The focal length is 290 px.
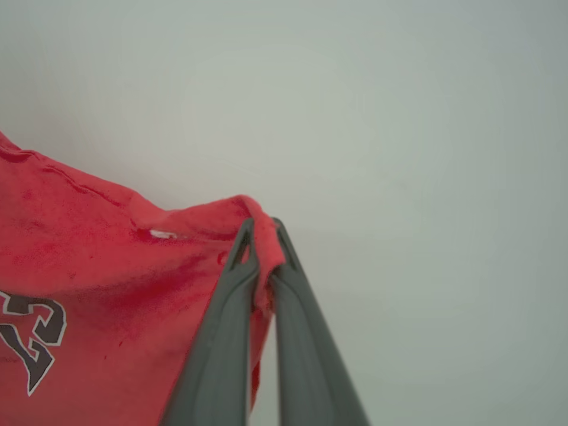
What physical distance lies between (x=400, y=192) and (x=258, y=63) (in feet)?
0.680

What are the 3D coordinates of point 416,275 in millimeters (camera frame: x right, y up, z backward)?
(153, -72, -351)

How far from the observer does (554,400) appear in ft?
1.049

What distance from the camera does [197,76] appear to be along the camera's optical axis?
32.2 cm

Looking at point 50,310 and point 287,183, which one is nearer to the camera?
point 50,310

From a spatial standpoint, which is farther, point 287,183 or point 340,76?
point 287,183

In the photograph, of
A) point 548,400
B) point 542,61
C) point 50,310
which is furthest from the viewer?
point 548,400

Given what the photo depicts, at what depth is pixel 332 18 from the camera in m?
0.290

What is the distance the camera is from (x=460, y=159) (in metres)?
0.304

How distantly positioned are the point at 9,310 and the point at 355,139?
34.0 cm

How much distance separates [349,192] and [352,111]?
3.44 inches

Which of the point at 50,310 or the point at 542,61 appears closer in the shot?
the point at 50,310

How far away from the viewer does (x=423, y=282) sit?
352mm

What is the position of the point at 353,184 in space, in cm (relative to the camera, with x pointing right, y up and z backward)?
(7.7, 3.3, -33.2)

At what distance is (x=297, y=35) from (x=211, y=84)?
0.107 m

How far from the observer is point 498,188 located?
0.303 meters

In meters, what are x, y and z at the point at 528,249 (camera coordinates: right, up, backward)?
(0.236, -0.035, -0.293)

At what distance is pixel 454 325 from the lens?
0.358m

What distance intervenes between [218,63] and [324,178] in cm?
17.6

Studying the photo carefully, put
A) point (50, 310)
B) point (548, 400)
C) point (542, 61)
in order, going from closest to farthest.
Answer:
point (50, 310) → point (542, 61) → point (548, 400)

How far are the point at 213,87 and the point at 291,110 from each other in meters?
0.094

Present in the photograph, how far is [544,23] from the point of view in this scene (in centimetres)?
27.6

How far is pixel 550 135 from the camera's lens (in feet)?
0.963
